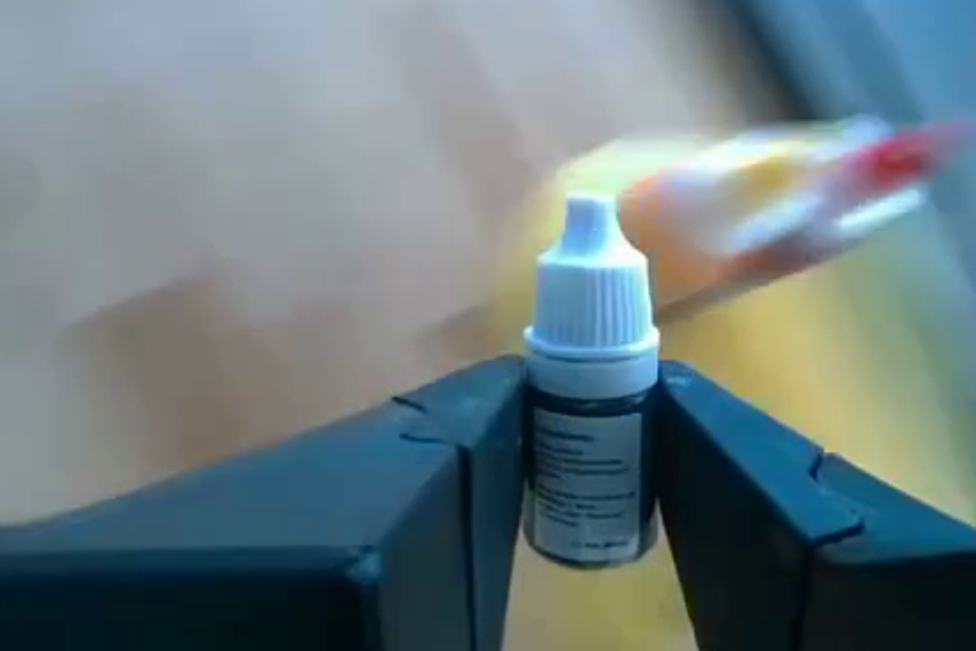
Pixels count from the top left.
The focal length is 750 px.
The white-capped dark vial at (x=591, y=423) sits 1.6 centimeters from the gripper's fingertips.
